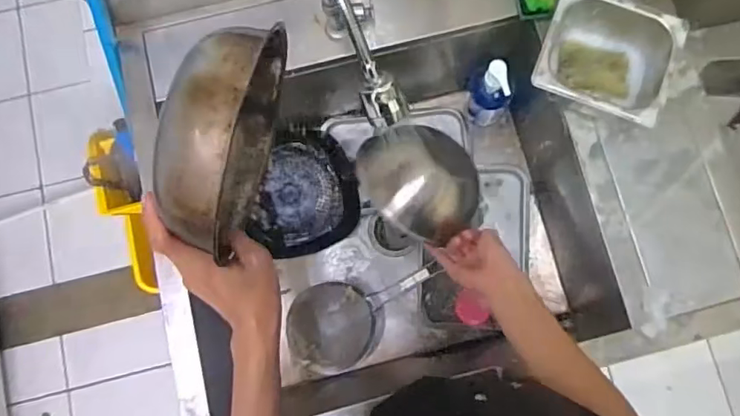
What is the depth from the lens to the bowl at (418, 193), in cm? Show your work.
Edge pixels: (360, 185), (480, 185)
Actual span across the view ≈ 16.2 cm
Span in the image = 480 - 360 = 120 px
Focal length ≈ 520 px
Distance from the camera = focal length * actual span / span in the image = 520 * 16.2 / 120 = 70.2 cm
